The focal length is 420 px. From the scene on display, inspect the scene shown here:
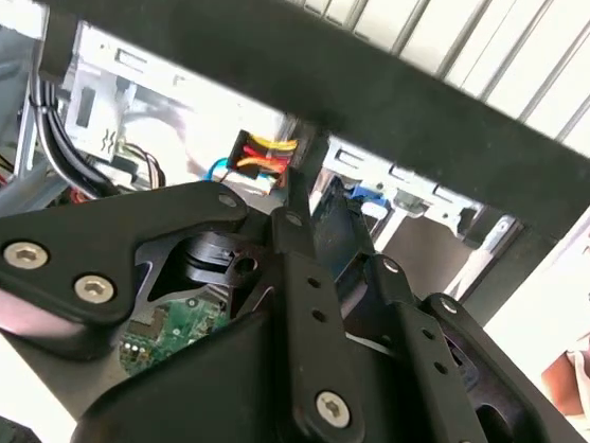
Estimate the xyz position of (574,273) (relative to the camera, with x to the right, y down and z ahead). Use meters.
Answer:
(0.276, 0.052, 0.415)

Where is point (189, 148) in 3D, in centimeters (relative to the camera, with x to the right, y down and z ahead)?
(-8.7, -5.9, 34.4)

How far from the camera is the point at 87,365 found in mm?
67

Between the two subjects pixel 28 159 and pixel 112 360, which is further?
pixel 28 159

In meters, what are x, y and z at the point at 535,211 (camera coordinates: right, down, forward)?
(0.104, -0.004, 0.182)

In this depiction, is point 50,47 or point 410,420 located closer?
point 410,420

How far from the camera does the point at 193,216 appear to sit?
0.322 ft

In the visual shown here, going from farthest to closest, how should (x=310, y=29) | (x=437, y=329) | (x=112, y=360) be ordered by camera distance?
(x=310, y=29)
(x=437, y=329)
(x=112, y=360)

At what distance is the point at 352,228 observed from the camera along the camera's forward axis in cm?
14.2

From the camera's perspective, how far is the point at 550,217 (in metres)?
0.184

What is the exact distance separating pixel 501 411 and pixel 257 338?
0.060 metres

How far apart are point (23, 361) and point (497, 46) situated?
351 mm

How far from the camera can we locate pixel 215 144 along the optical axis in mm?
343

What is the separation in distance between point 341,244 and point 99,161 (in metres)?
0.265

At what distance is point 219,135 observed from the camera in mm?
339

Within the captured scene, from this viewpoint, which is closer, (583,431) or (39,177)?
(39,177)

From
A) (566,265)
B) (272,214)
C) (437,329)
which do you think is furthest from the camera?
(566,265)

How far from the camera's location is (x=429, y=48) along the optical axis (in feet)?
1.028

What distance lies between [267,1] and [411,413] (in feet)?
0.432

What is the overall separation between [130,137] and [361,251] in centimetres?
26.8

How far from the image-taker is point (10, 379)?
0.218ft

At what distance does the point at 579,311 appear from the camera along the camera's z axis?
437 mm
